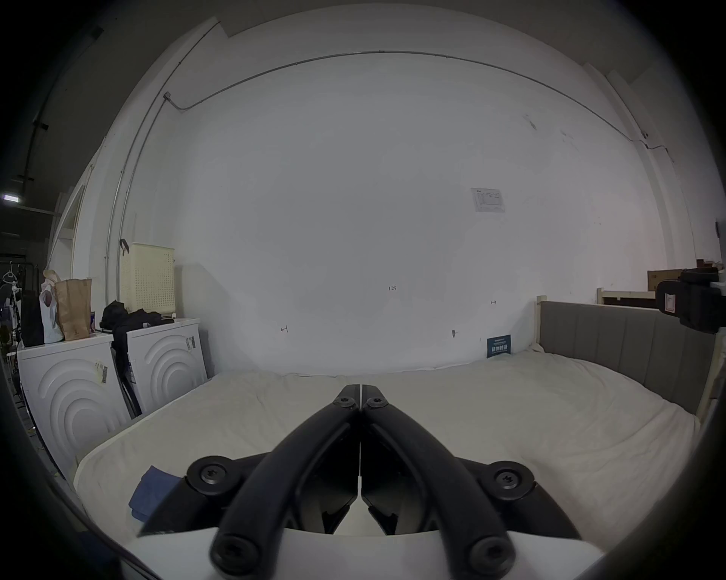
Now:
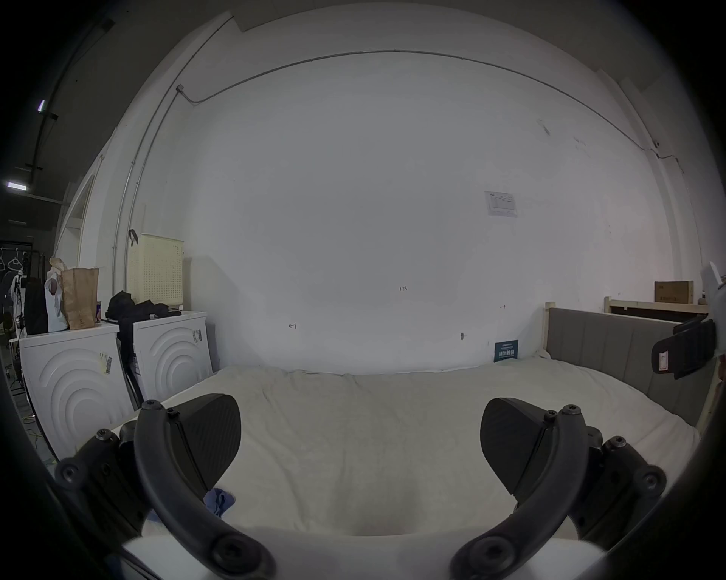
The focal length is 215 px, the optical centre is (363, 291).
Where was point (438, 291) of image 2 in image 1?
[427, 289]
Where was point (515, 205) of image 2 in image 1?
[503, 201]
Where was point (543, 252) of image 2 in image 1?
[533, 246]
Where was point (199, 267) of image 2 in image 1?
[191, 274]
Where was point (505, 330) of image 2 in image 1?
[497, 326]
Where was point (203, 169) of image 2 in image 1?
[191, 176]
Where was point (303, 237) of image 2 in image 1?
[291, 240]
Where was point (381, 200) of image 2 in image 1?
[367, 201]
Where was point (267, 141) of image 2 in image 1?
[254, 146]
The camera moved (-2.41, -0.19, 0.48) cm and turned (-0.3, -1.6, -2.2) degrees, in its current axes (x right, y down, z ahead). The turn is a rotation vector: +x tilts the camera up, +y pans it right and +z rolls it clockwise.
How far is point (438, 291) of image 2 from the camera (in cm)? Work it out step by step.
In image 1: (427, 289)
Lens distortion: small
Corrected for the turn = (427, 289) rotated by (0.3, 1.6, 2.2) degrees = (434, 290)
Parallax in x = 434 - 438 = -4 px, too small to triangulate
Estimated depth ≈ 114.9 cm
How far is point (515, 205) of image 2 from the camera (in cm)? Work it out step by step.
In image 1: (503, 201)
Lens distortion: too large to triangulate
Estimated depth ≈ 109.7 cm
